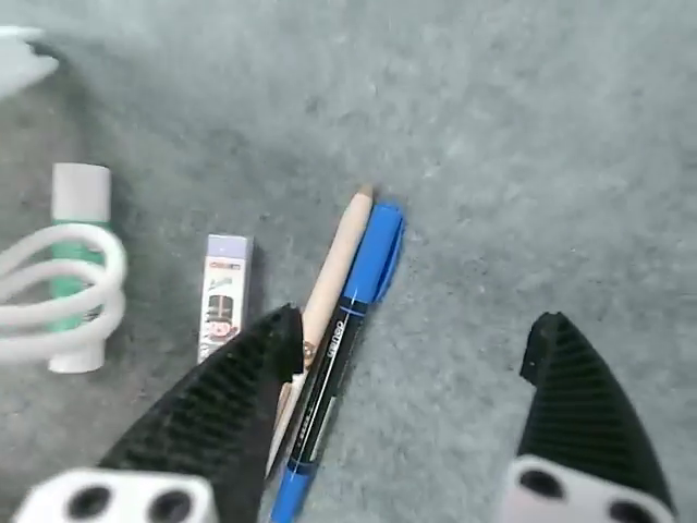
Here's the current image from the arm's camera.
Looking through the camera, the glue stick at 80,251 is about 0.194m away.
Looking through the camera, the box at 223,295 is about 0.194m away.
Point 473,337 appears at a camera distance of 0.207m.
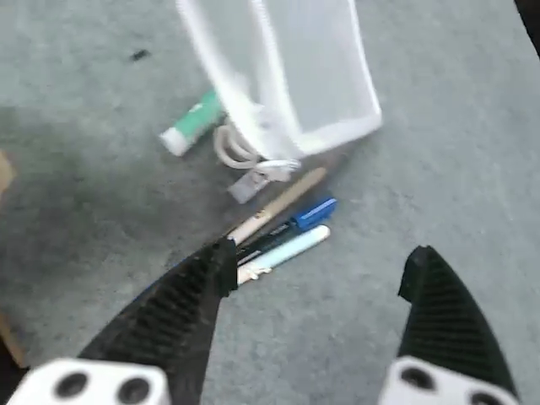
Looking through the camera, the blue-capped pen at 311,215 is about 0.327m away.
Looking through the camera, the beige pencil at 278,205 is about 0.324m away.
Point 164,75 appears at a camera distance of 0.305m.
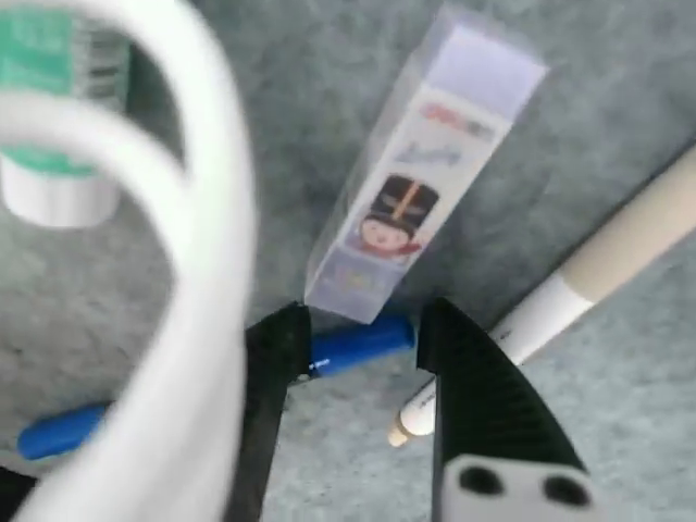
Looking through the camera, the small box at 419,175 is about 0.081m away.
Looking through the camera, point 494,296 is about 0.118m away.
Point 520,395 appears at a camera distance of 0.095m.
